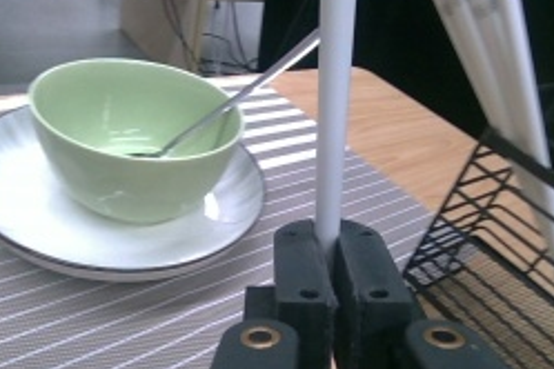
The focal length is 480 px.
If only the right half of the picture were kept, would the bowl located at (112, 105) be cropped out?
Yes.

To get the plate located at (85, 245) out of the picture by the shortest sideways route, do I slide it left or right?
Left.

